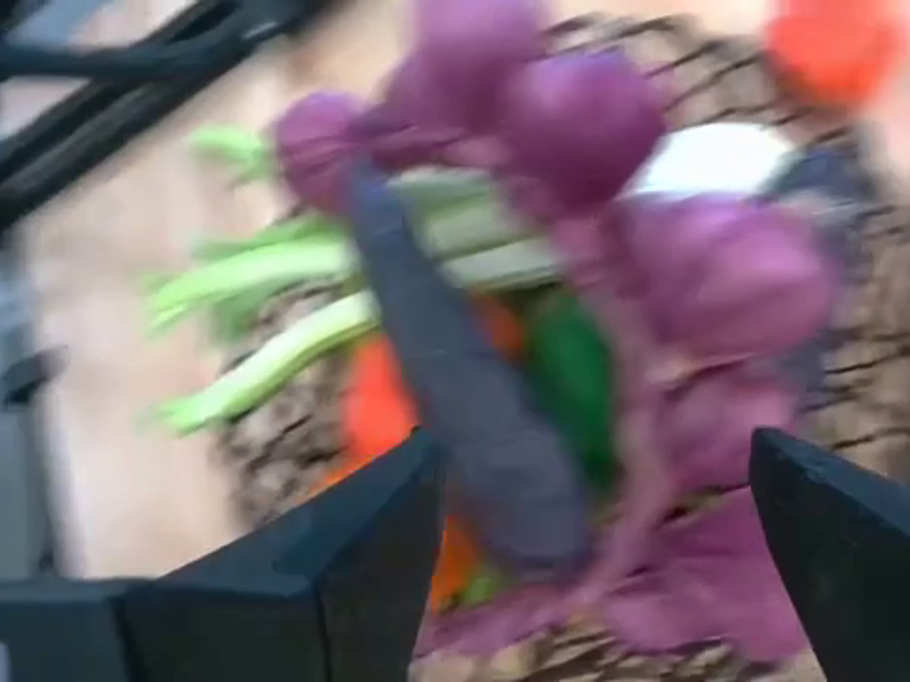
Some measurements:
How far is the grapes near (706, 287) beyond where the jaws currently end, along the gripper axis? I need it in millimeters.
approximately 61 mm
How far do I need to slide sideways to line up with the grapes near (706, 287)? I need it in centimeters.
right by 3.0 cm
